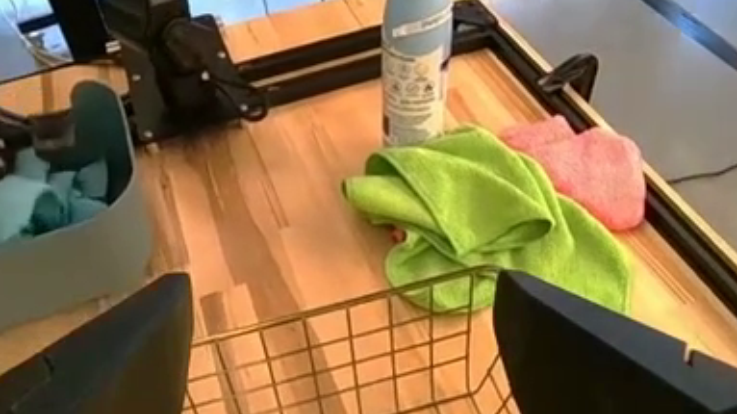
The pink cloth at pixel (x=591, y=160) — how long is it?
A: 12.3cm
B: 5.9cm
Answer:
A
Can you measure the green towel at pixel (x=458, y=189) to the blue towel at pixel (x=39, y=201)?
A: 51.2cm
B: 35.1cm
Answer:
B
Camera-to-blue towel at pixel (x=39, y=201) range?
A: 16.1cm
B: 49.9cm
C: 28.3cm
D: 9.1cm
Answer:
B
